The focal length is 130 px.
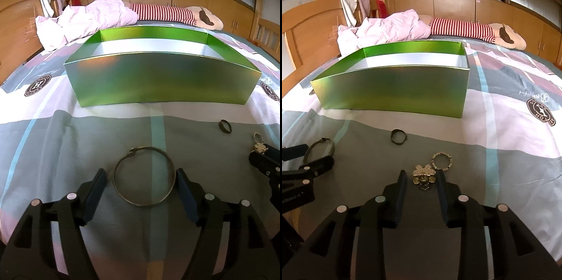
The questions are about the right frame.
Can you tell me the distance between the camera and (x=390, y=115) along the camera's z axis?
188mm

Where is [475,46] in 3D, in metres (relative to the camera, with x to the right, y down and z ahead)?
(0.273, -0.475, 0.508)

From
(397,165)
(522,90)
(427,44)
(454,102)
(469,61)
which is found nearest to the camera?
(397,165)

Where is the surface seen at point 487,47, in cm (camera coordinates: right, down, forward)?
(34.2, -48.5, 50.6)

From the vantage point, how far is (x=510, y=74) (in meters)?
0.264

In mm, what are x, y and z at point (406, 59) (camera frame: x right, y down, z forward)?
(-41, -212, 303)

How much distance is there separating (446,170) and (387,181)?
0.061m

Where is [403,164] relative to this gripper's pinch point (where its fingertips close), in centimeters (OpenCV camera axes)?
(-2.1, -1.1, 0.9)

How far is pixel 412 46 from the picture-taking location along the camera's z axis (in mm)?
272

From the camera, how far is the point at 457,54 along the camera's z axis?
0.871ft

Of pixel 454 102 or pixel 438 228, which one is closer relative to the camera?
pixel 438 228

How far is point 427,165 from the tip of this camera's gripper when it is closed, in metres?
0.012

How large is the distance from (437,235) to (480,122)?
0.148 m

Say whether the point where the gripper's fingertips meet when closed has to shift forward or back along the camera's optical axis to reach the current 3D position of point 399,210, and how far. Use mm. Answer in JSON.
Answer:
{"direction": "back", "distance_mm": 54}

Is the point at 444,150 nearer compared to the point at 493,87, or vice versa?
the point at 444,150

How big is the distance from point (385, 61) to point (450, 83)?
271 mm

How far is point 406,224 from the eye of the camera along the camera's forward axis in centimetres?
9.9

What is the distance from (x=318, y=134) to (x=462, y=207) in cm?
23.2

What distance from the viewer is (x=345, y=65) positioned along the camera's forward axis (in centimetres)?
24.7

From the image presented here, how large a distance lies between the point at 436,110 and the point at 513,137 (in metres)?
0.114

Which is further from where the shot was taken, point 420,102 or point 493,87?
point 493,87

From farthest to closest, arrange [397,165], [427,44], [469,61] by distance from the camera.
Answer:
[469,61]
[427,44]
[397,165]

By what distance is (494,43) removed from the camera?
660 mm

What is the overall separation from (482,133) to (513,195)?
0.287 feet

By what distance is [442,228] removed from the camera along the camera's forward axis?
0.314 ft

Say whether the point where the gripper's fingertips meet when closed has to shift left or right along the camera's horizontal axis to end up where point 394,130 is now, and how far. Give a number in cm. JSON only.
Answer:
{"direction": "left", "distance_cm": 3.7}

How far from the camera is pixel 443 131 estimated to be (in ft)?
0.536
